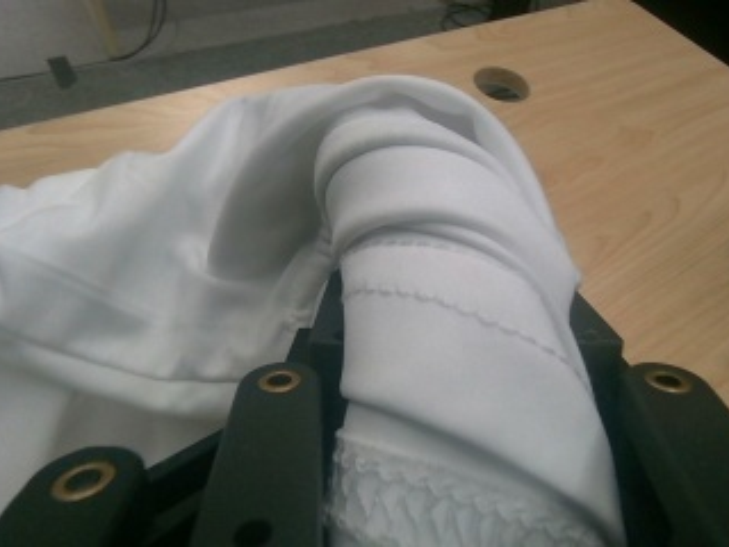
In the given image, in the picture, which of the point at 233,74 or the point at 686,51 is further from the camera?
the point at 233,74

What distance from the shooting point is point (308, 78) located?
39.0 centimetres

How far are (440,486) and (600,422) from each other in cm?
2.7

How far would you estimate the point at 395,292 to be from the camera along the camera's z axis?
78 mm

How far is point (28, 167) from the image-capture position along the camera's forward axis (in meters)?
0.31

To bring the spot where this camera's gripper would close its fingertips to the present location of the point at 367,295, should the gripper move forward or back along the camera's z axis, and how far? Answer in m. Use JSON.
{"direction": "back", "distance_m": 0.032}

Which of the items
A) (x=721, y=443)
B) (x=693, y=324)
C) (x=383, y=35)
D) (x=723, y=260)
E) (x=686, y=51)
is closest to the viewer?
(x=721, y=443)

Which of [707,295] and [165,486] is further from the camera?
[707,295]

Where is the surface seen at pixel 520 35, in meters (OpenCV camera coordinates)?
(0.150, -0.228, 0.462)

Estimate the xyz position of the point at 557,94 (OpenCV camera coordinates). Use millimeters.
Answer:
(165, -153, 411)

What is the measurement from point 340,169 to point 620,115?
39.3 cm

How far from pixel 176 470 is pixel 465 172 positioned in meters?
0.07

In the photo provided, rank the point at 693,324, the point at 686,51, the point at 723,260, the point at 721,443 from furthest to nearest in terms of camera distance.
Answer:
the point at 686,51 > the point at 723,260 > the point at 693,324 > the point at 721,443

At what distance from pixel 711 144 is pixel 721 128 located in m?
0.03

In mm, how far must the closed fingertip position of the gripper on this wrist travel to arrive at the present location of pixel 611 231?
262

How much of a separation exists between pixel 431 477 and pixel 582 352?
3.4cm

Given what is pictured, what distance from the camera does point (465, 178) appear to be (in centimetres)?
8.7

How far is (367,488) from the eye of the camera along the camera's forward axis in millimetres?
63

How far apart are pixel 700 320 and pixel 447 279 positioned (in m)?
0.29

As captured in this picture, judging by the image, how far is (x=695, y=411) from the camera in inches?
2.46

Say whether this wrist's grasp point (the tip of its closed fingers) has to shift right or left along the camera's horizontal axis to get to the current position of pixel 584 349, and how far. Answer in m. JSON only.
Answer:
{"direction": "right", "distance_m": 0.018}

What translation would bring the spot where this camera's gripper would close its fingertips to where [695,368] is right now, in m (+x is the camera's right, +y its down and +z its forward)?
(0.172, 0.047, 0.156)

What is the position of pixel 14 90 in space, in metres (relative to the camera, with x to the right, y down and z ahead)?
(-0.909, -0.479, 1.348)

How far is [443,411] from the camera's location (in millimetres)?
64

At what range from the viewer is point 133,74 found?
142.1 centimetres

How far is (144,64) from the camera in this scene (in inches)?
56.98

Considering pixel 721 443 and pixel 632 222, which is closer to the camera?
pixel 721 443
